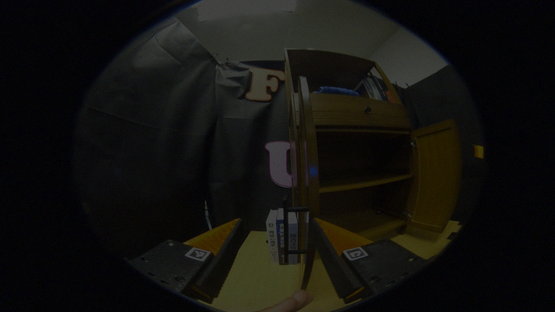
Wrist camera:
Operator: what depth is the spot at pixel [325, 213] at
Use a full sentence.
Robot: Looking through the camera, the spot at pixel [325, 213] is about 71.6 centimeters away.
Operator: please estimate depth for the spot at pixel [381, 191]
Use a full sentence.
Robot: The spot at pixel [381, 191] is at a depth of 62.4 centimeters.
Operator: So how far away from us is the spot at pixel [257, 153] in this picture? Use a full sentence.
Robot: The estimated depth of the spot at pixel [257, 153] from the camera is 69.5 centimeters.
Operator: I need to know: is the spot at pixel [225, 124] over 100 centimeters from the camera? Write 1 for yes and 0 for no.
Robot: 0
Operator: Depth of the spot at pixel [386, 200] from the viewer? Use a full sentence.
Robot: The spot at pixel [386, 200] lies at roughly 55.5 centimeters from the camera.
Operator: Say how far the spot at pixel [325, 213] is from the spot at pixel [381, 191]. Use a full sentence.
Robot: Taking depth into account, the spot at pixel [325, 213] and the spot at pixel [381, 191] are 37.1 centimeters apart.
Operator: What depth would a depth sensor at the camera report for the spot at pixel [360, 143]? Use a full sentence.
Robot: The spot at pixel [360, 143] sits 68.9 centimeters from the camera.
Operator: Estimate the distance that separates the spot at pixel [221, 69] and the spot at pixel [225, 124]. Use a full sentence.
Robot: The real-world distance between the spot at pixel [221, 69] and the spot at pixel [225, 124] is approximately 47.2 centimeters.
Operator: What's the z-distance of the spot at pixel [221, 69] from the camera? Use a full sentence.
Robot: The spot at pixel [221, 69] has a depth from the camera of 67.2 centimeters.
